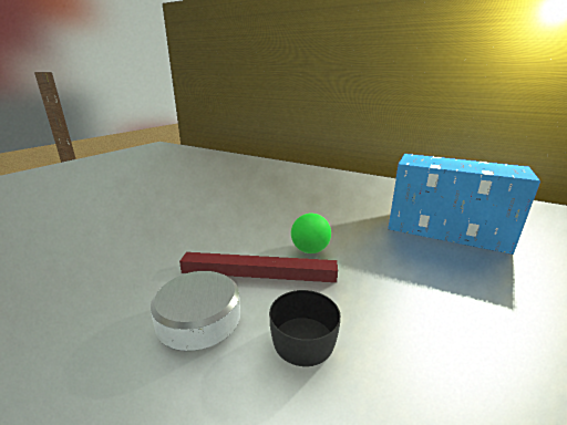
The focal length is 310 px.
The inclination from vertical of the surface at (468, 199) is 0 deg.
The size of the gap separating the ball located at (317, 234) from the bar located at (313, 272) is 2.2 cm.
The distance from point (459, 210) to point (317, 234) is 21.6 cm.
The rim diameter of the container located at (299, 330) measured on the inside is 6.3 cm.
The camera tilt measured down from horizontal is 24 deg.
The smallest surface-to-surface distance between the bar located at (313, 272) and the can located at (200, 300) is 3.6 cm.
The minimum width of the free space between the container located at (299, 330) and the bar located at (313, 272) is 6.2 cm.
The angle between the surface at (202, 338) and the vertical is 0 deg.
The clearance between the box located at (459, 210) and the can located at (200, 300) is 28.8 cm.
